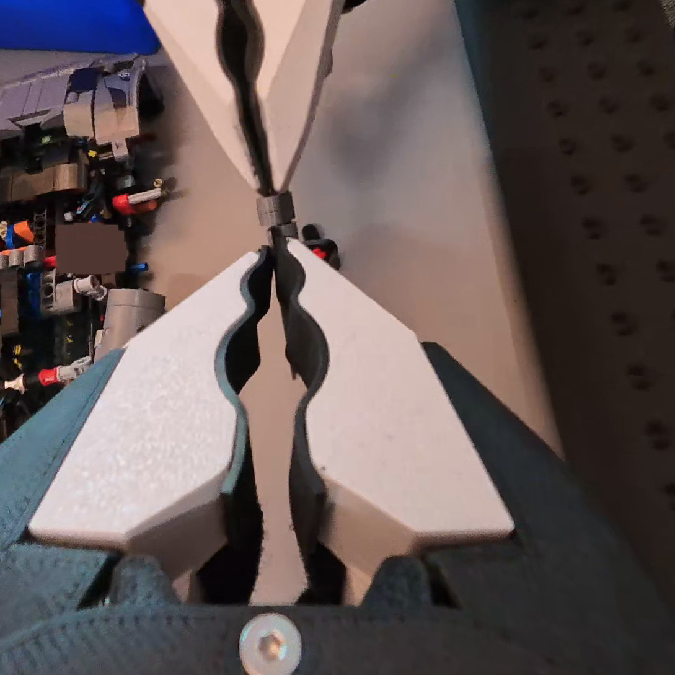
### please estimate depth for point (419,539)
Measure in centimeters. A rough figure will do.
7

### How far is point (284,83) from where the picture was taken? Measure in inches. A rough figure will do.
5

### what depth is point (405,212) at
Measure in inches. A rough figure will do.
10

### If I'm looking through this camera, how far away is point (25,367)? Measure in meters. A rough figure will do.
0.20

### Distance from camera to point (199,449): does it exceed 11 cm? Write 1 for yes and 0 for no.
0

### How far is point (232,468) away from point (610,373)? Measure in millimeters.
187

